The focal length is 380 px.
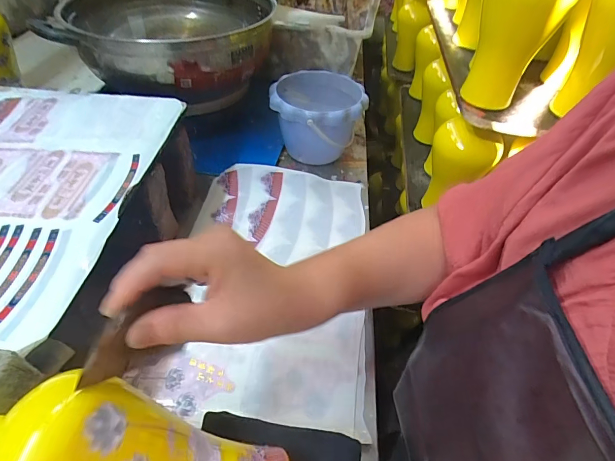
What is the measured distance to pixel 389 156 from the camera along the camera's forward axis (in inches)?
52.26

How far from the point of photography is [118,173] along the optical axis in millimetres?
405

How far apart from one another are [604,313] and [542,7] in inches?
16.21

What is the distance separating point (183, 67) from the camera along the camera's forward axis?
538mm

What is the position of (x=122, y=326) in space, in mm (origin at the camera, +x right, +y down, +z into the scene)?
(-108, 56, 219)

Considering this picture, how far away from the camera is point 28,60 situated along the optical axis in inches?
36.07

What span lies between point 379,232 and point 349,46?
60.1 cm

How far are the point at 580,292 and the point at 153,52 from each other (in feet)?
1.82

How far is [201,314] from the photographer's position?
237 millimetres

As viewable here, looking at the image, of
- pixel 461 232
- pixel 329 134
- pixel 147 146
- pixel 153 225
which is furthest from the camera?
pixel 329 134

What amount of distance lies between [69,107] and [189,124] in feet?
0.65

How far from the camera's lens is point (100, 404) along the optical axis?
0.686ft

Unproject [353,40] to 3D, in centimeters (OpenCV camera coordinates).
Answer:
(10.0, -41.1, 81.1)

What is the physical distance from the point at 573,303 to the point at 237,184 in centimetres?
49.4

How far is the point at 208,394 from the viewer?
38.0 centimetres

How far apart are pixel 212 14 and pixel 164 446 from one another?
32.43 inches

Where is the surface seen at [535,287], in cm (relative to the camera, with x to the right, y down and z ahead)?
(12.9, 3.3, 21.2)

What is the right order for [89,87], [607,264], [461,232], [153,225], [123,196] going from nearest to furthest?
1. [607,264]
2. [461,232]
3. [123,196]
4. [153,225]
5. [89,87]

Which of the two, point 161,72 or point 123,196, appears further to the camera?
point 161,72

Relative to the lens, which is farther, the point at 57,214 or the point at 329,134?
the point at 329,134

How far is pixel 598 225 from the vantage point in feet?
0.65

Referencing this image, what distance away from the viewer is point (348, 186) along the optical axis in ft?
2.10
